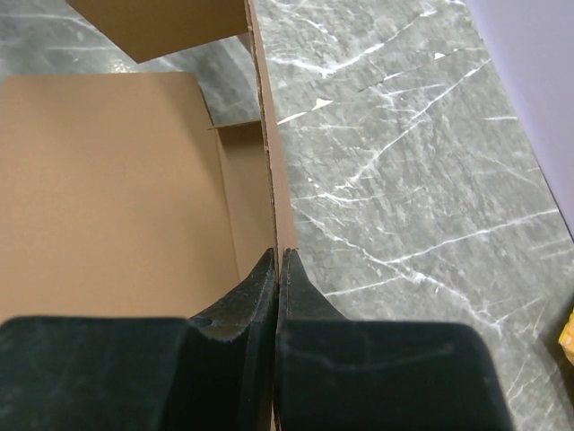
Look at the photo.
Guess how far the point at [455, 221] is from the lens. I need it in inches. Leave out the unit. 17.6
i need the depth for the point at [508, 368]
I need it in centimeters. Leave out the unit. 45.2
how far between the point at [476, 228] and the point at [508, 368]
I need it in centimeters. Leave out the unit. 18.5
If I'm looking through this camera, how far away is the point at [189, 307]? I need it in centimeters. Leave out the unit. 32.2
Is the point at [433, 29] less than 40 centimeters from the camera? nope
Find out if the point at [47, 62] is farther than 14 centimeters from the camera yep
